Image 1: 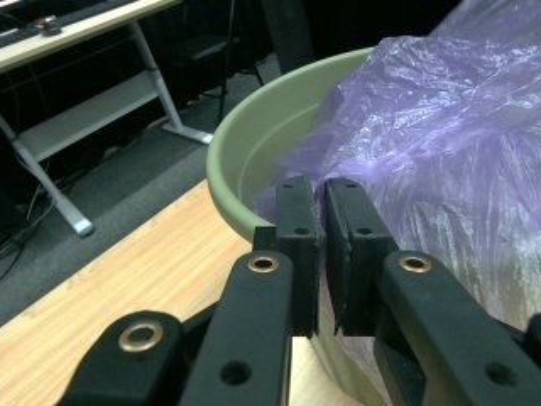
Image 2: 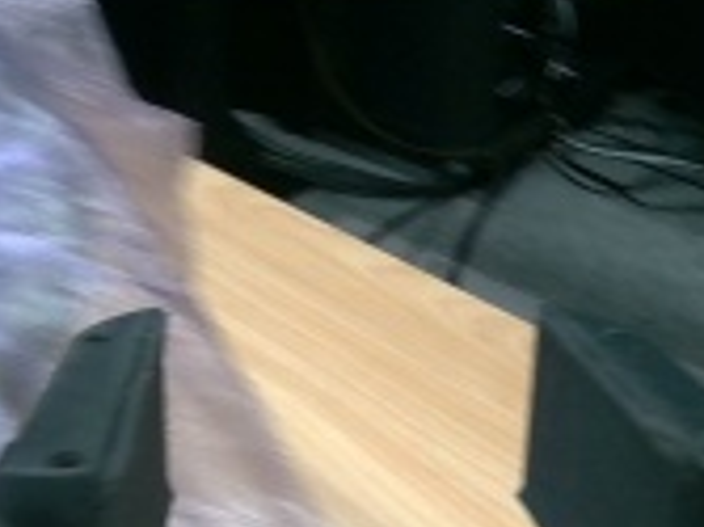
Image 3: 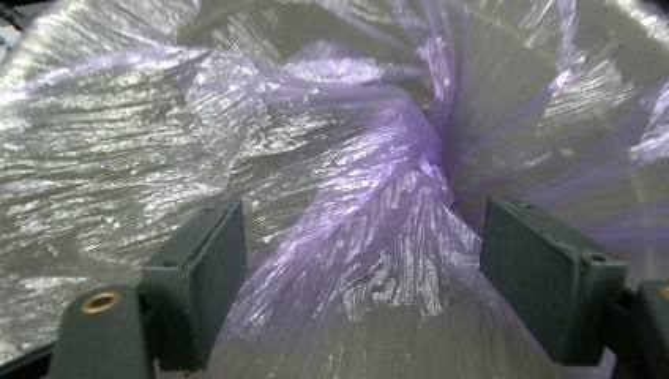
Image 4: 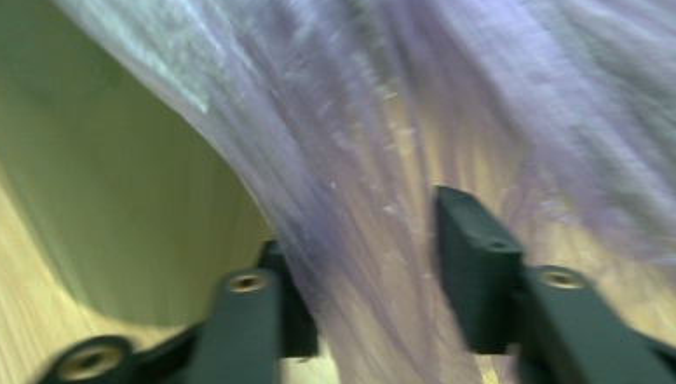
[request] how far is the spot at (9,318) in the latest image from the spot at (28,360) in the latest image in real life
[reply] 0.03m.
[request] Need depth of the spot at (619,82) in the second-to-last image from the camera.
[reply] 0.13m.
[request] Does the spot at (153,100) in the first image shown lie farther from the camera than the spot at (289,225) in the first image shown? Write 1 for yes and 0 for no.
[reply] 1
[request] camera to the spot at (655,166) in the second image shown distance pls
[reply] 1.89m.
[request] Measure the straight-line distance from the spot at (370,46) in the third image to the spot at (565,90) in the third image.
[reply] 0.09m.
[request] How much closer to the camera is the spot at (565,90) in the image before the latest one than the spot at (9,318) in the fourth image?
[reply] 0.05m.
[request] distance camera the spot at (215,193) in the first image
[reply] 0.18m.
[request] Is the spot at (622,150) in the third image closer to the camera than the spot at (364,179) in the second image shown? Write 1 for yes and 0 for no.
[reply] 1
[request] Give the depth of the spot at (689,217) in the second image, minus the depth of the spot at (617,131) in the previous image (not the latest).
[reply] 1.63m.
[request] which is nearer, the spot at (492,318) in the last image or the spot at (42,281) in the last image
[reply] The spot at (492,318) in the last image.
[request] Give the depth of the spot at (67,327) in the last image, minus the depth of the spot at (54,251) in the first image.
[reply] -1.40m.
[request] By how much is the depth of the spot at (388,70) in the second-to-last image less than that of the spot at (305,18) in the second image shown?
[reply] 1.39m.
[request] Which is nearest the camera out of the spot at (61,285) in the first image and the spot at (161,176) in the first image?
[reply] The spot at (61,285) in the first image.
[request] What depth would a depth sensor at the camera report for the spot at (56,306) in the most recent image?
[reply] 0.20m.
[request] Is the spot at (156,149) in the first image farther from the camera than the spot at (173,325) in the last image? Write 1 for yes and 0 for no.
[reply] 1
